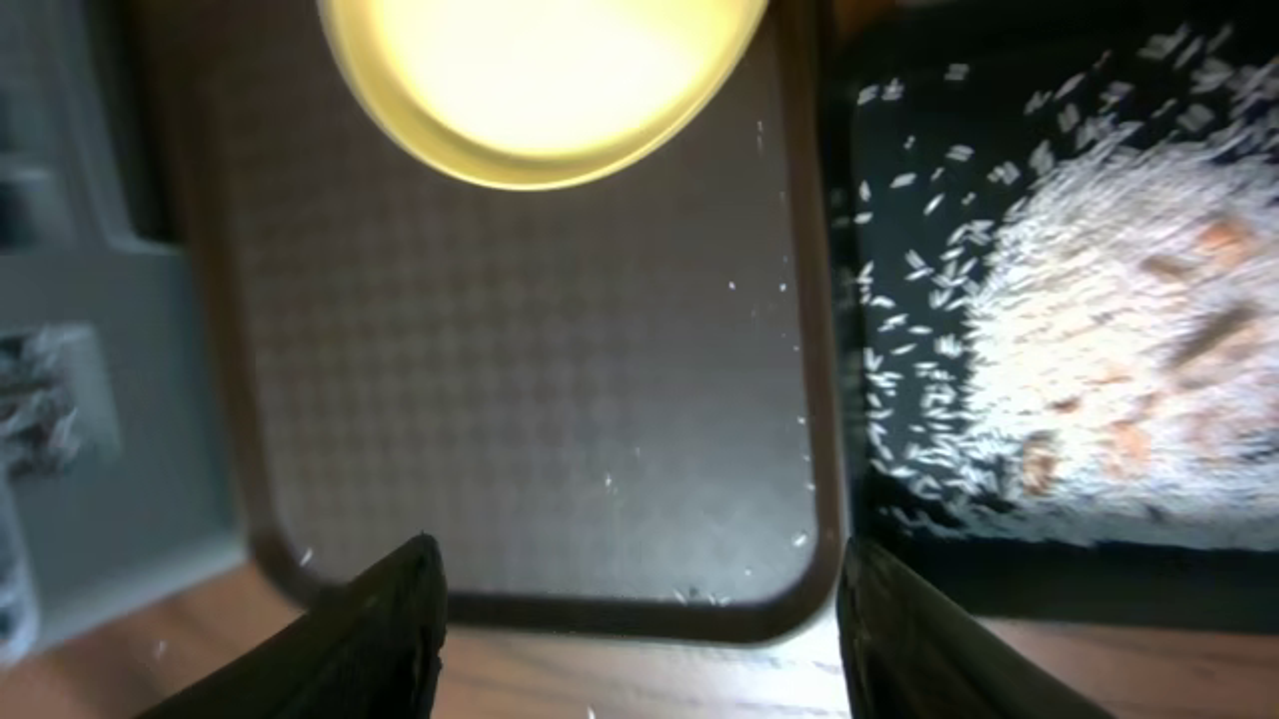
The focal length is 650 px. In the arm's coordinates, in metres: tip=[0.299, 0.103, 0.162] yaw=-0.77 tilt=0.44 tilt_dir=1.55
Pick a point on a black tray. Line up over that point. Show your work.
Black tray: at (1028, 42)
Spot straight below the gripper: (766, 403)
Error right in the image ≈ 0.081 m
Error up in the image ≈ 0.125 m
Image right, in the arm's axes = (cos(yaw), sin(yaw)) = (cos(-0.77), sin(-0.77)) = (0.718, -0.696)
Image up, in the arm's axes = (-sin(yaw), cos(yaw)) = (0.696, 0.718)
Move = error right × image right + error up × image up = 0.081 × (0.718, -0.696) + 0.125 × (0.696, 0.718) = (0.145, 0.033) m
New position = tip + move = (0.299, 0.103) + (0.145, 0.033) = (0.444, 0.136) m
Distance to move = √(0.145² + 0.033²) = 0.149 m
Lined up before moving (within 0.02 m)? 0.149 ≥ 0.02, so no
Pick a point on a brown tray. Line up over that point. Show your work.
Brown tray: at (530, 372)
Spot straight below the gripper: (766, 403)
Error right in the image ≈ -0.101 m
Error up in the image ≈ 0.007 m
Image right, in the arm's axes = (cos(yaw), sin(yaw)) = (cos(-0.77), sin(-0.77)) = (0.718, -0.696)
Image up, in the arm's axes = (-sin(yaw), cos(yaw)) = (0.696, 0.718)
Move = error right × image right + error up × image up = -0.101 × (0.718, -0.696) + 0.007 × (0.696, 0.718) = (-0.068, 0.075) m
New position = tip + move = (0.299, 0.103) + (-0.068, 0.075) = (0.231, 0.178) m
Distance to move = √((-0.068)² + 0.075²) = 0.101 m
Lined up before moving (within 0.02 m)? 0.101 ≥ 0.02, so no
